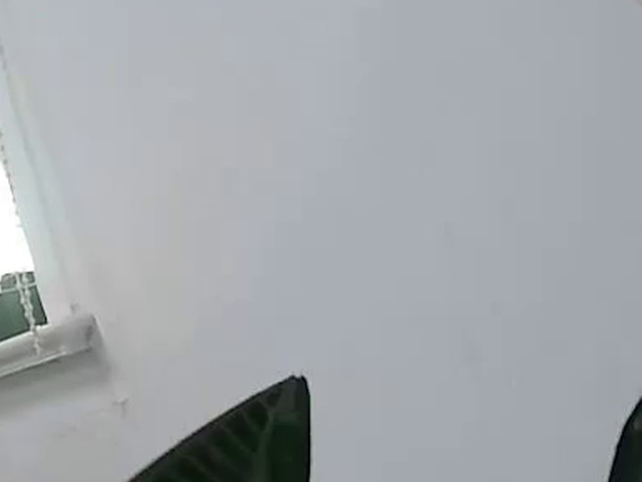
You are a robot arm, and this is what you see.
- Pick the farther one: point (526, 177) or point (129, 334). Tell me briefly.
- That's point (129, 334).
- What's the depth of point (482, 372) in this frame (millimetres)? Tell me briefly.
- Roughly 503 millimeters from the viewpoint.
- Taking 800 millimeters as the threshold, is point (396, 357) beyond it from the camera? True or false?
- False
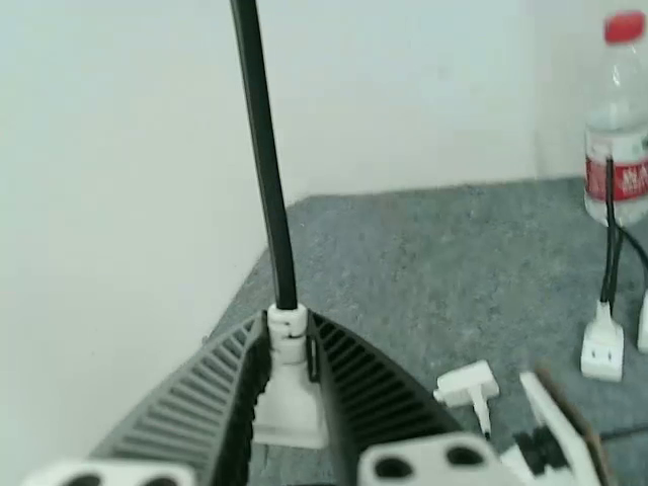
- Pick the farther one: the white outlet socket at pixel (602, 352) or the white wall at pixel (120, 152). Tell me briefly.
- That's the white wall.
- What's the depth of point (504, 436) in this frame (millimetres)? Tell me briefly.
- Roughly 397 millimeters from the viewpoint.
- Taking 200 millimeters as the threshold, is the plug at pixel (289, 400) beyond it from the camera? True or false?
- False
